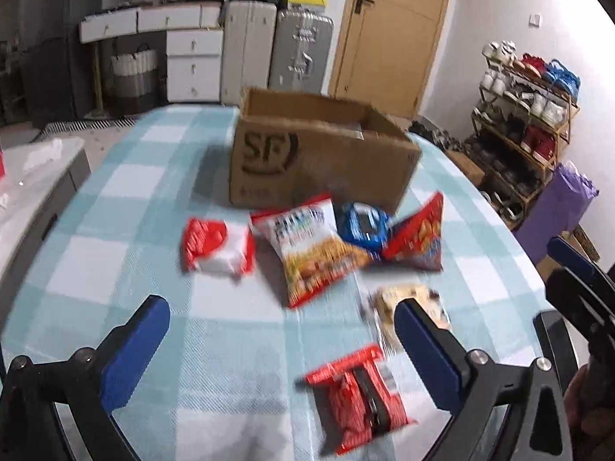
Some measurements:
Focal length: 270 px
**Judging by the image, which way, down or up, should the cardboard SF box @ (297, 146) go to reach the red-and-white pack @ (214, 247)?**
down

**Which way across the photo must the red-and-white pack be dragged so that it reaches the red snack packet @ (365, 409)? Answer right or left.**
right

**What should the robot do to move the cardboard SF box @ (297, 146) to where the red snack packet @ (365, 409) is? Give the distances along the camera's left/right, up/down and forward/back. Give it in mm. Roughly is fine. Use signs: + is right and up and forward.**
(45, -222, -133)

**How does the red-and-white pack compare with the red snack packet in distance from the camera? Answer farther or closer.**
farther

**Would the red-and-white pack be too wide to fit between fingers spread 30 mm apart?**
Yes.

